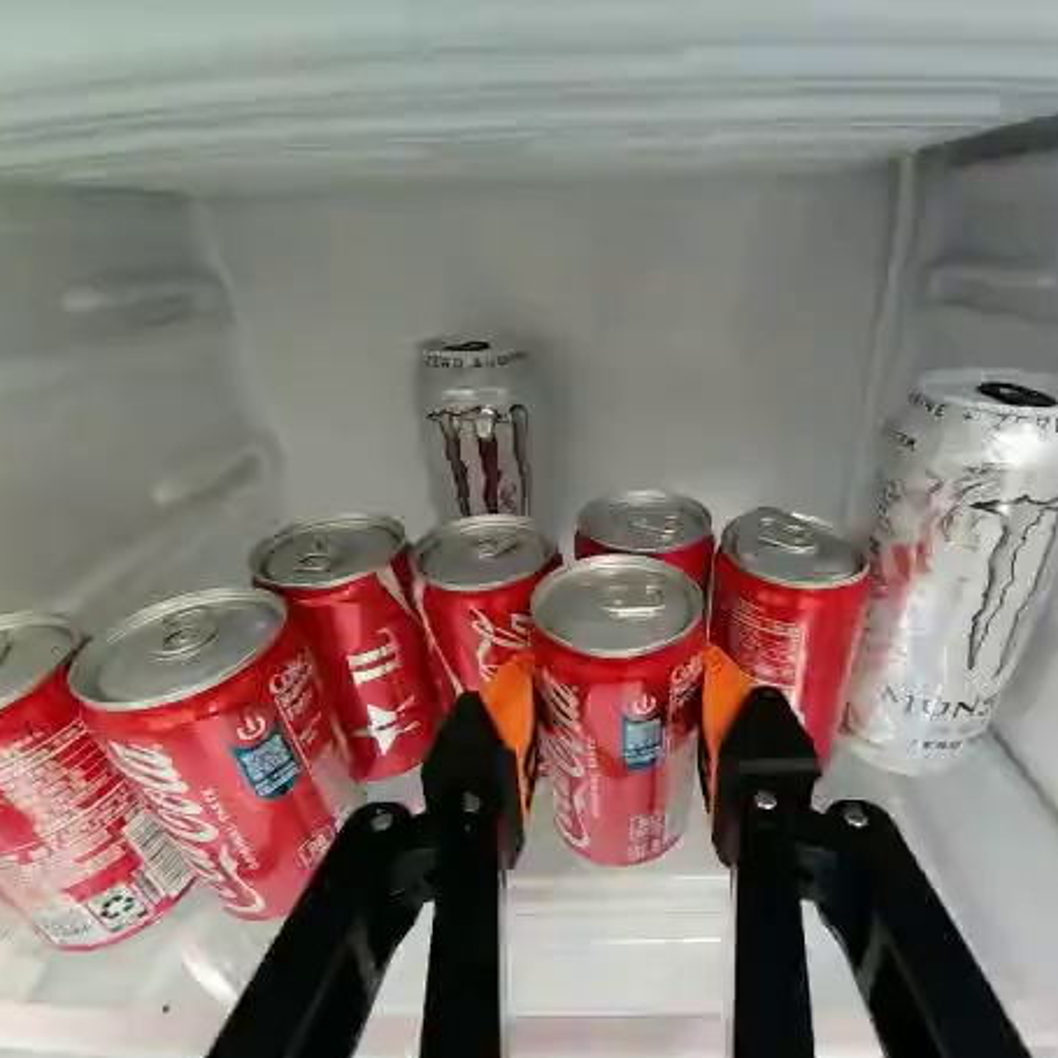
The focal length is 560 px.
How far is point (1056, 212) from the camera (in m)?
0.205
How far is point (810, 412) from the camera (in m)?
0.348
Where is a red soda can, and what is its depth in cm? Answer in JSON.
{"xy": [619, 617], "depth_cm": 16.7}
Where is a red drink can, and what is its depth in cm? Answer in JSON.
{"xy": [340, 570], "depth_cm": 19.4}
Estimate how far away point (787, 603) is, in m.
0.190
